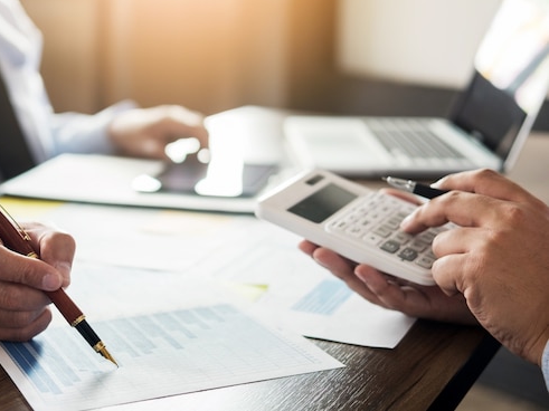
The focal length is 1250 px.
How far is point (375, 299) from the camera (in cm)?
110.2
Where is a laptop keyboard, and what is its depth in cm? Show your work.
Pixel: (410, 139)
Edges: (366, 122), (463, 156)
Span in the image = √((463 - 366)² + (156 - 122)²) = 103 px
Physical span ≈ 14.0 cm
Distance from the camera = focal length · physical span / span in the image = 1250 · 14.0 / 103 = 169.9 cm
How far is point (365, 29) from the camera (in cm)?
222.3
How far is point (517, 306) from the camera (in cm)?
100.8
